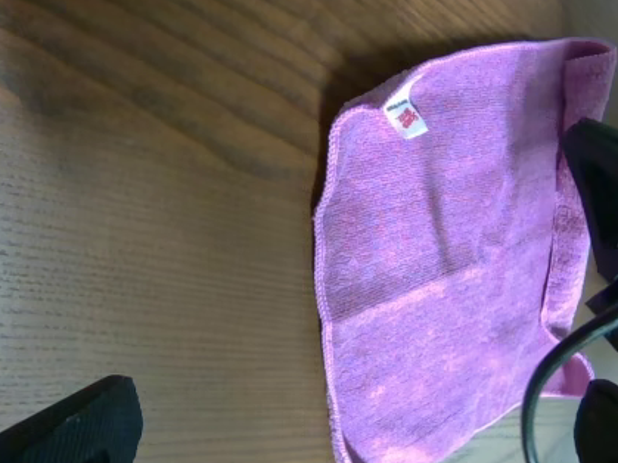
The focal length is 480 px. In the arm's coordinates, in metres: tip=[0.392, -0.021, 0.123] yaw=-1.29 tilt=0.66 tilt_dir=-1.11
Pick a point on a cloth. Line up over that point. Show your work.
Cloth: pixel (453, 236)
Spot straight below the gripper: (154, 224)
Error right in the picture ≈ 0.173 m
Error up in the picture ≈ -0.039 m
Picture right, in the arm's axes = (cos(yaw), sin(yaw)) = (cos(-1.29), sin(-1.29)) = (0.277, -0.961)
Picture up, in the arm's axes = (-sin(yaw), cos(yaw)) = (0.961, 0.277)
Move = error right × picture right + error up × picture up = 0.173 × (0.277, -0.961) + (-0.039) × (0.961, 0.277) = (0.010, -0.177) m
New position = tip + move = (0.392, -0.021) + (0.010, -0.177) = (0.402, -0.198) m
Distance to move = √(0.010² + (-0.177)²) = 0.177 m
Lined up to begin with (within 0.02 m)? 0.177 ≥ 0.02, so no
